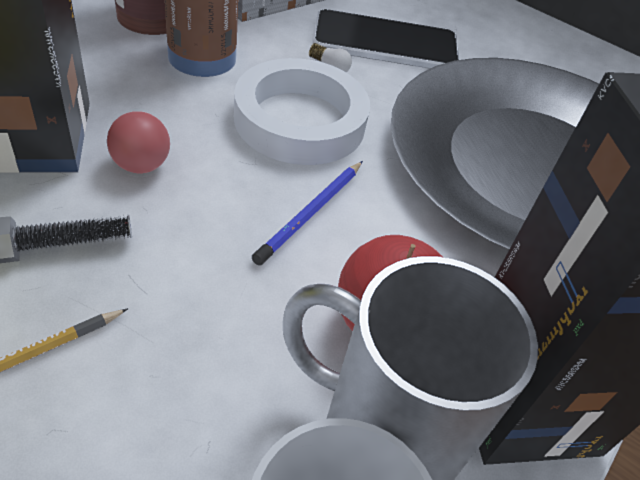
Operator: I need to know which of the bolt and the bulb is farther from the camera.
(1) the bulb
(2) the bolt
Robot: (1)
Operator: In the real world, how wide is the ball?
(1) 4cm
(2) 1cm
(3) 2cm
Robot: (1)
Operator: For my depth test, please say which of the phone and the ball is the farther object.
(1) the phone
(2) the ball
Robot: (1)
